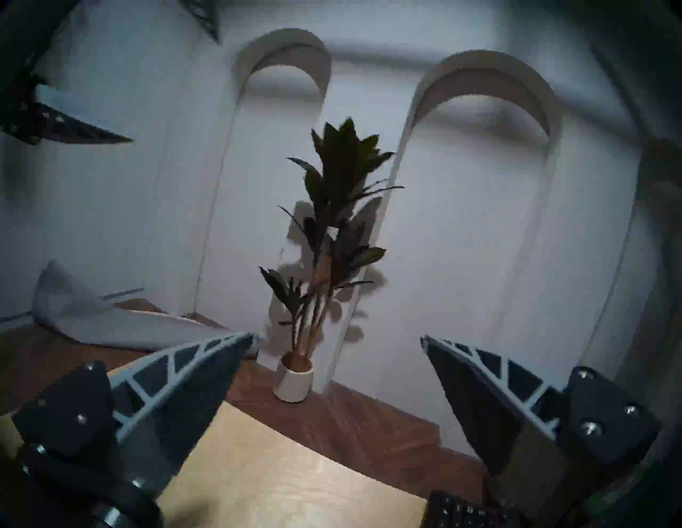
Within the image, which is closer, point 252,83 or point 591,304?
point 591,304

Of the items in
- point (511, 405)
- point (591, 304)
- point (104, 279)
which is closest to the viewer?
point (511, 405)

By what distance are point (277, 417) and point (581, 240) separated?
182.2 cm

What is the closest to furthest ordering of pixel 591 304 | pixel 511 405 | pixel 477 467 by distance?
pixel 511 405
pixel 591 304
pixel 477 467

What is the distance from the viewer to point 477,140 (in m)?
1.38

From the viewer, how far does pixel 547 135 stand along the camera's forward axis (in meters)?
1.24

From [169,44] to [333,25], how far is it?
123.5cm

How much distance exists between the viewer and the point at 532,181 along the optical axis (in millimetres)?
1301

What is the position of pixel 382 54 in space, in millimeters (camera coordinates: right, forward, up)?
(255, 1299, 1159)

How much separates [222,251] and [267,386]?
105.7 cm

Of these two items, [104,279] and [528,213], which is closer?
[528,213]

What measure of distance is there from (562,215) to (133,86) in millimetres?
2696

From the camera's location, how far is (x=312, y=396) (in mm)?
1581

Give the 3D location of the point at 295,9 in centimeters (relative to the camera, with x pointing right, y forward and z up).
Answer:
(-27.5, 142.9, 167.4)

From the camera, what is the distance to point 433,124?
56.81 inches

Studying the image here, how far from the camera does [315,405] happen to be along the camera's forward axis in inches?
59.52

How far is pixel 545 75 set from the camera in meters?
1.06

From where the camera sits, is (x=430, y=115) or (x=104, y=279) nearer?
(x=430, y=115)

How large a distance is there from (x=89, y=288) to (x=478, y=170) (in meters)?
2.65

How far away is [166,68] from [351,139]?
1.69m

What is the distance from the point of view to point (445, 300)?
1.52 m

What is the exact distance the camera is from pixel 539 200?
48.88 inches

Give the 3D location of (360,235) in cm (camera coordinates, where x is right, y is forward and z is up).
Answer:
(12.5, 139.2, 14.7)
